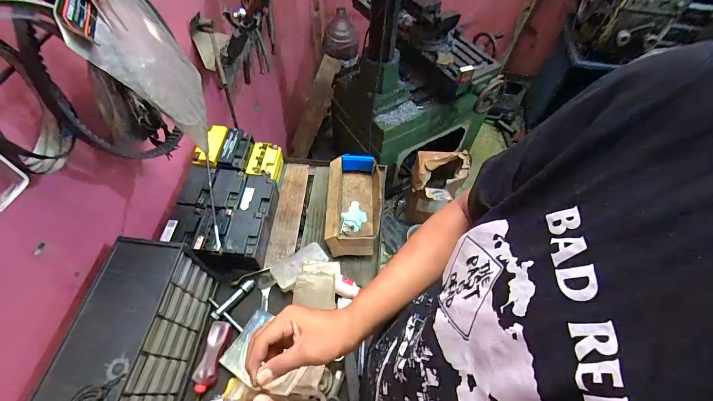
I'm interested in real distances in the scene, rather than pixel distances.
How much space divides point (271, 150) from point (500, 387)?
76.1 cm

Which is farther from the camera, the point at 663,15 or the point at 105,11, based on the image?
the point at 663,15

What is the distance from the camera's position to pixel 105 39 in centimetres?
38.1

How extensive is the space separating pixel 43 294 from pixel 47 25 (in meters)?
0.38

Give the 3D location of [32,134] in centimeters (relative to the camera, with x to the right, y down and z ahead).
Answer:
(-45.4, -9.2, 44.7)

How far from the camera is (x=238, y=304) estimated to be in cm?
70.5

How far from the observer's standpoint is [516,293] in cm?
23.3

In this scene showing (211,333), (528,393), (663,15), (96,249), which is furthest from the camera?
(663,15)

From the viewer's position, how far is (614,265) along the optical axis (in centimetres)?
19.5

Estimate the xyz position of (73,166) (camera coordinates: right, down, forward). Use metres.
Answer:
(-0.452, -0.054, 0.510)

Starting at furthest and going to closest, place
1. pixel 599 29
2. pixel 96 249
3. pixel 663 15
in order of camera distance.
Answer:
pixel 599 29
pixel 663 15
pixel 96 249

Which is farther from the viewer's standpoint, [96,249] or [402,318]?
[96,249]

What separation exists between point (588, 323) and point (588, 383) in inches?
1.31

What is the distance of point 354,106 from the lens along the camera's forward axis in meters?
1.37

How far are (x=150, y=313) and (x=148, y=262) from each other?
8.8 centimetres

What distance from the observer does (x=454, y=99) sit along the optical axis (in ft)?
4.45

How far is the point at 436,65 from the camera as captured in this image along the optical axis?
127.2 cm

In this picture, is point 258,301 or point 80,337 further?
point 258,301

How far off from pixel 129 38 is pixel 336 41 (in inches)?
69.35

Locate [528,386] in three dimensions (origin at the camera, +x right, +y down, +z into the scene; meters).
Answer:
(0.111, 0.120, 0.205)

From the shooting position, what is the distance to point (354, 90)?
1363 millimetres

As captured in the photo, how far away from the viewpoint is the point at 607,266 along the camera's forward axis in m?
0.20

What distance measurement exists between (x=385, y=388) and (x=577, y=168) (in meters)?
0.29
